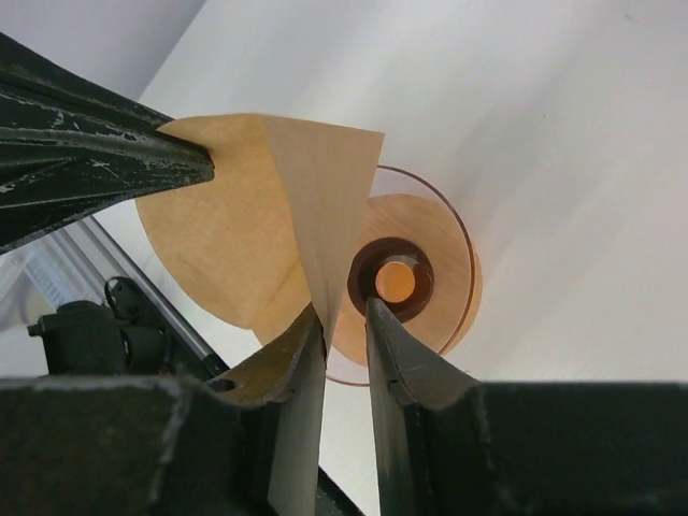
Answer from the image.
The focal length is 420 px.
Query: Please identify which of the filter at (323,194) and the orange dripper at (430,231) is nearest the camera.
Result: the filter
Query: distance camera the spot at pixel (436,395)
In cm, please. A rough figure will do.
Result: 7 cm
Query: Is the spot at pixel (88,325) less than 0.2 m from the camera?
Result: no
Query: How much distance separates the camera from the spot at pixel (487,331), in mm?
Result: 393 mm
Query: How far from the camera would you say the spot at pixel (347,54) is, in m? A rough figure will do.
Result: 0.48 m
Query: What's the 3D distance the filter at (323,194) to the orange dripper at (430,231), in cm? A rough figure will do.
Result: 17 cm
